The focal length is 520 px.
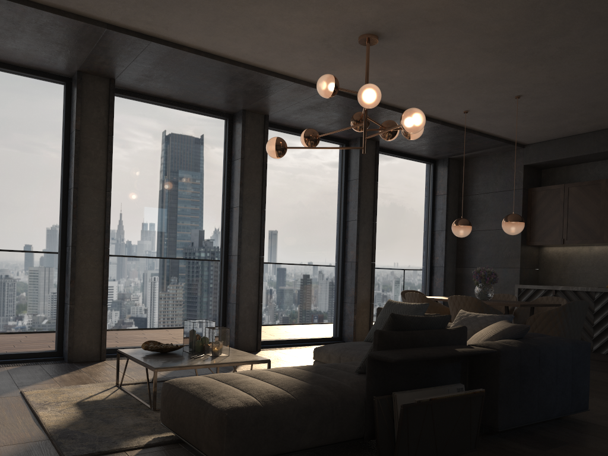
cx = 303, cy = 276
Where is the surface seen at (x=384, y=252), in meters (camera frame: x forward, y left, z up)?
(8.29, -1.27, 0.37)

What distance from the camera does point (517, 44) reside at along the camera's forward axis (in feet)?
14.9

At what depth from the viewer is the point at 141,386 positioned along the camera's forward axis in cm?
434

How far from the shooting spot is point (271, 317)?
7.12 meters

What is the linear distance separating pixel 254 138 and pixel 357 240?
2093mm

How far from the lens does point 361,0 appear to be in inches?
155

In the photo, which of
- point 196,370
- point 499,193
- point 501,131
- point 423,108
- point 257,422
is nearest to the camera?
point 257,422

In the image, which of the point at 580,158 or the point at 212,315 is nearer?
the point at 212,315

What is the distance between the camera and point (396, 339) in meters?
3.04

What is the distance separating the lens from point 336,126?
709 cm

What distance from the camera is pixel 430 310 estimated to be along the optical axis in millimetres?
5768

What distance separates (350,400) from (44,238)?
4106 mm

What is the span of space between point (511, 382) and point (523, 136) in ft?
17.3

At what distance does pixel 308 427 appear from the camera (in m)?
2.71

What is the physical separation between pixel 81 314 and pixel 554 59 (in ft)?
17.3

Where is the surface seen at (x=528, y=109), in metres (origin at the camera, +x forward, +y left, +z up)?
(6.26, -2.68, 1.99)

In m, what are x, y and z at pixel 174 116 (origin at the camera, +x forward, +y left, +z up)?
(6.29, 1.55, 1.91)

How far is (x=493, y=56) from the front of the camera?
15.8 feet

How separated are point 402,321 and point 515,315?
143 inches

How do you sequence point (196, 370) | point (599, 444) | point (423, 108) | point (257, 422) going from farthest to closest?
point (423, 108) → point (196, 370) → point (599, 444) → point (257, 422)

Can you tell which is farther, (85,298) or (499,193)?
(499,193)

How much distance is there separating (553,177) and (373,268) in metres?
3.11

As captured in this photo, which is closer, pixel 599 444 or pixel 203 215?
pixel 599 444
